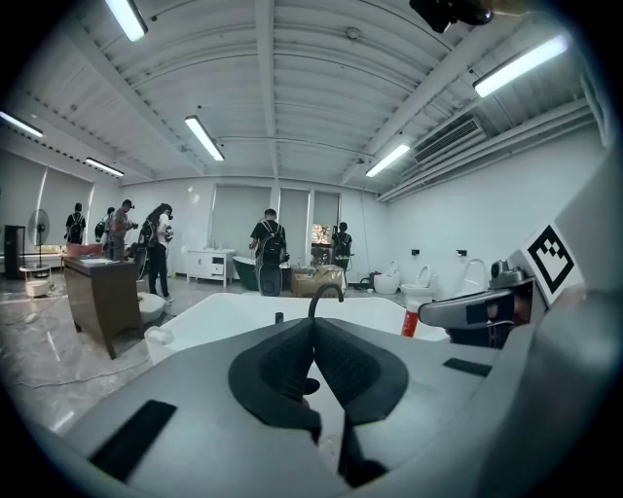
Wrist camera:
Give me the range from the camera to the surface at (181, 197). (Unit: feet) A rough figure will do. Say it as you would aloud. -> fifteen feet
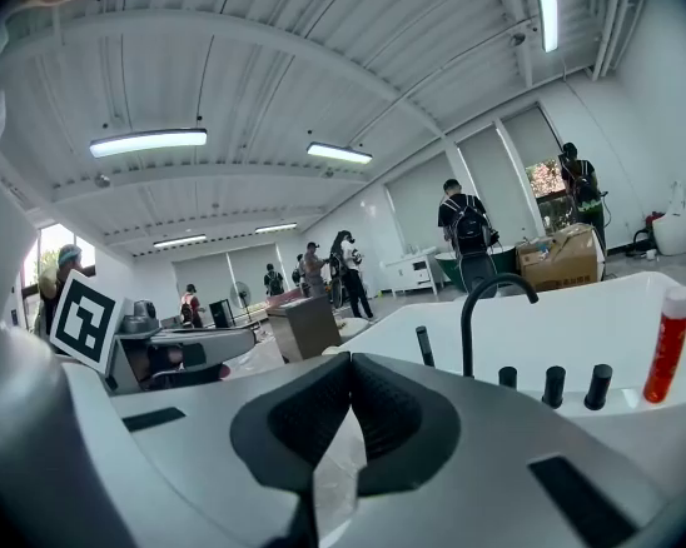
Give me the range from the camera to the surface at (199, 290). (Unit: feet) A rough figure will do. Say it as you would aloud. -> eighteen feet
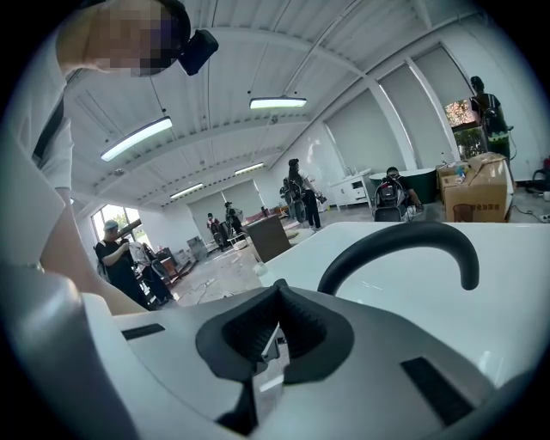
Give me the range from the camera to the surface at (332, 115). (Unit: feet) A rough figure will do. Say it as you would aloud. -> thirteen feet
